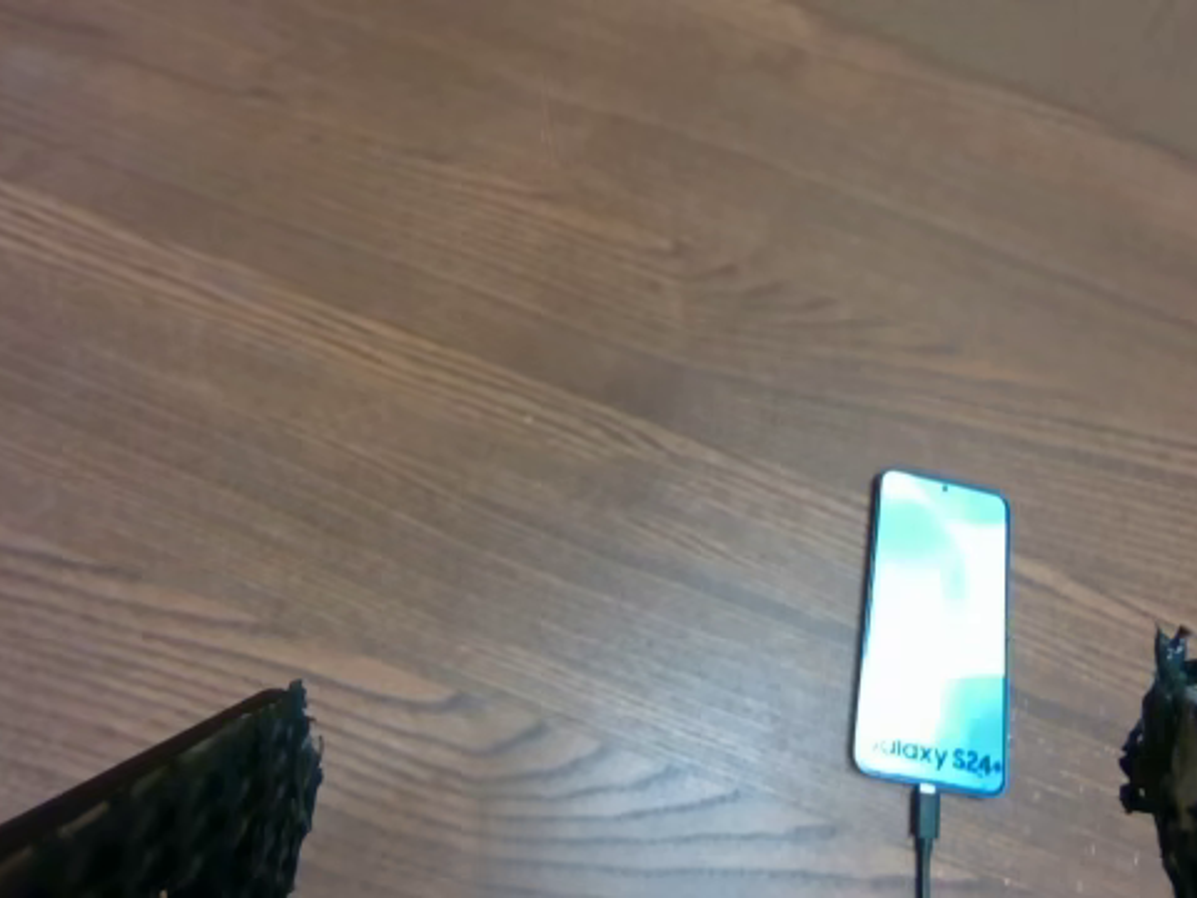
[request] Please tell me how long the phone is.
[reply] 6.1 inches.
[request] The phone: how wide?
[reply] 3.0 inches.
[request] I want to know how far the phone is from the camera.
[reply] 15.3 inches.
